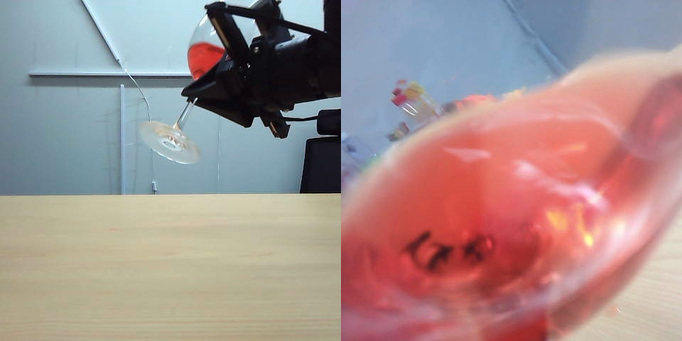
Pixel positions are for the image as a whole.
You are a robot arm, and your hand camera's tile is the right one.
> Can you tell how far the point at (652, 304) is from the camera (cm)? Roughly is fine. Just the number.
26
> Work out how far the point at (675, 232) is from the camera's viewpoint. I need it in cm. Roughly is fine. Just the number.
30
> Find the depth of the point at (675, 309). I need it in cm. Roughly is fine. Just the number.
24
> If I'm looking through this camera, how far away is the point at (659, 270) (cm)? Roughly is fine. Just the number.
28
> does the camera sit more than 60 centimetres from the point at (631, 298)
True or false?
False
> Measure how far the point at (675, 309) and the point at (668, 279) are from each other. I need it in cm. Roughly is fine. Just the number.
3
